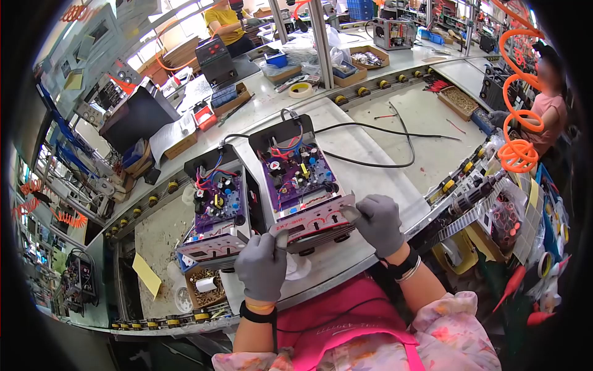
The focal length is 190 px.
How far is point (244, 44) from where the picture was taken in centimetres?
140.8

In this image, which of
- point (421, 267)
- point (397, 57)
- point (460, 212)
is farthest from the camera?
point (397, 57)

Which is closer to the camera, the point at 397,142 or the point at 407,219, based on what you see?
the point at 407,219

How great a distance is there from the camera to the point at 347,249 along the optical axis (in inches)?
16.99

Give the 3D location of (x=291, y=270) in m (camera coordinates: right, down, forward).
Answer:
(-0.013, 0.178, 0.352)

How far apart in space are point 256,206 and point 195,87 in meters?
1.264

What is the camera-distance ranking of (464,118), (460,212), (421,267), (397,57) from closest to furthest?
(421,267)
(460,212)
(464,118)
(397,57)

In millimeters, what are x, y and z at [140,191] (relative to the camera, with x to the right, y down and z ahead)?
(-797, 50, 712)

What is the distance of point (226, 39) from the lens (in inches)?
46.69

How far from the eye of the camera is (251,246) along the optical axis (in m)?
0.282

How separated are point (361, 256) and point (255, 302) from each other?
27.1cm

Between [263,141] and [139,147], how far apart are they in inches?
31.49

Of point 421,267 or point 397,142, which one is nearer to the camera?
point 421,267

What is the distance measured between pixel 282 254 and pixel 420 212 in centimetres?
39.1

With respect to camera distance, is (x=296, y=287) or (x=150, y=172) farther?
(x=150, y=172)

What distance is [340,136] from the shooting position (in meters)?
0.615

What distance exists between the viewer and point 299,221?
0.300m

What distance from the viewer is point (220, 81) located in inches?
41.26

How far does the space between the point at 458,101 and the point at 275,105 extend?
3.244 feet

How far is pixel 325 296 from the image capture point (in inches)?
18.01

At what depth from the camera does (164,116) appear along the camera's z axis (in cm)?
76.7

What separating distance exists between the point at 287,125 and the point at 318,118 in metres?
0.323

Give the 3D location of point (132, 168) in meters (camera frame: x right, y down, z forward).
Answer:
(-0.855, -0.069, 0.700)
